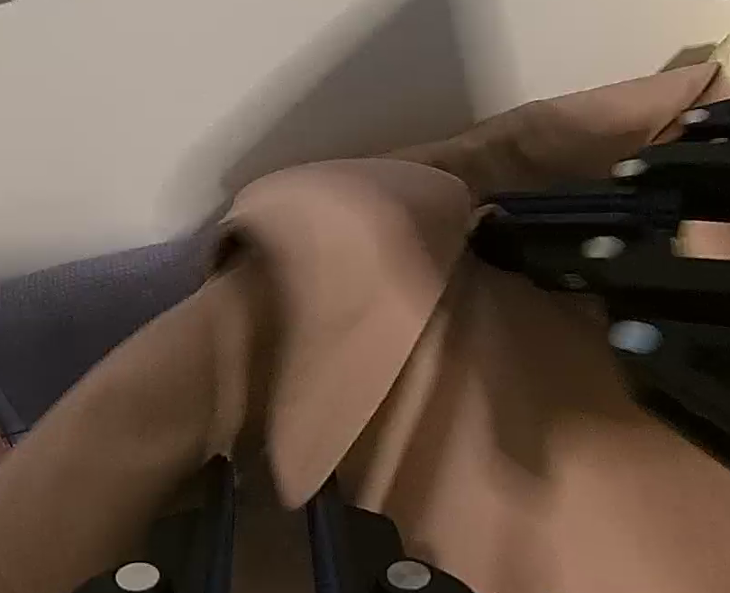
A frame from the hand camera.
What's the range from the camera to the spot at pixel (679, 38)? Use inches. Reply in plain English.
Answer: About 8.2 inches.
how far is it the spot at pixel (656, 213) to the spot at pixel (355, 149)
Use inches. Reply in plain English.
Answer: The distance is about 4.2 inches.
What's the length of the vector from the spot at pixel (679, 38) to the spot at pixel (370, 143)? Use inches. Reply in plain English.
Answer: It comes to 6.4 inches.
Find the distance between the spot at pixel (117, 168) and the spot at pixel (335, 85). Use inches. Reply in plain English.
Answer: 3.0 inches or so.
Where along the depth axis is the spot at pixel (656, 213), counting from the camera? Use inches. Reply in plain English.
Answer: I'd estimate 4.9 inches.
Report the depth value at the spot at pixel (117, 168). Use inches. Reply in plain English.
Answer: About 6.4 inches from the camera.
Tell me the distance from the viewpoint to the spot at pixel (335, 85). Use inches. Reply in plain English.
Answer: Close to 6.8 inches.
